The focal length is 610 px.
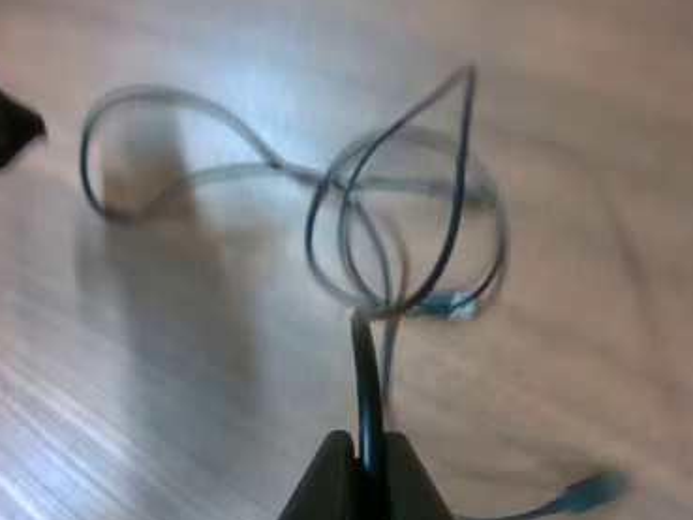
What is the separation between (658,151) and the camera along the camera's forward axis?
353mm

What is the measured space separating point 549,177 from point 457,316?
4.05 inches

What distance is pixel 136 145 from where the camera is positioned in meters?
0.472

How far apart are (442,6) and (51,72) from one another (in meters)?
0.330

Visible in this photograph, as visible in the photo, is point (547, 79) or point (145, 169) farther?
point (145, 169)

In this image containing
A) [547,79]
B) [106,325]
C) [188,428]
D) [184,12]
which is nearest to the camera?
[547,79]

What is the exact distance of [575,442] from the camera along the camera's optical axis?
34.1cm

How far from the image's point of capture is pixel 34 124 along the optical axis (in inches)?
16.44

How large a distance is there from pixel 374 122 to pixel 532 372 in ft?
0.630

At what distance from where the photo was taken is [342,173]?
41.4 centimetres

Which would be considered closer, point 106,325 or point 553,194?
point 553,194

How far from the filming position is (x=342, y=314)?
1.301ft

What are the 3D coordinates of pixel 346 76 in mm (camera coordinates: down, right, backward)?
(-130, 1, -426)

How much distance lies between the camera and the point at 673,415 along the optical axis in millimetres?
327

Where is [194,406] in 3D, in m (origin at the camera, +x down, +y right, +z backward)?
(0.098, -0.102, -0.418)

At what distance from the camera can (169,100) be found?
470mm

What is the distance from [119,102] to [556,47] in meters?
0.332

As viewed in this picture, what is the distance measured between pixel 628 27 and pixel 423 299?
8.46 inches

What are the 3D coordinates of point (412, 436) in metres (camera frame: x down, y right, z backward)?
(0.106, 0.040, -0.370)

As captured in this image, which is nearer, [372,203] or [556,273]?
[556,273]

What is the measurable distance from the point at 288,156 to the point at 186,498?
0.239m

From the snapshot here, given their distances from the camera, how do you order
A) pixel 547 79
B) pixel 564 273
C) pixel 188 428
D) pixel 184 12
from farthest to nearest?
pixel 184 12, pixel 188 428, pixel 547 79, pixel 564 273

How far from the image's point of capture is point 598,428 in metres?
0.338
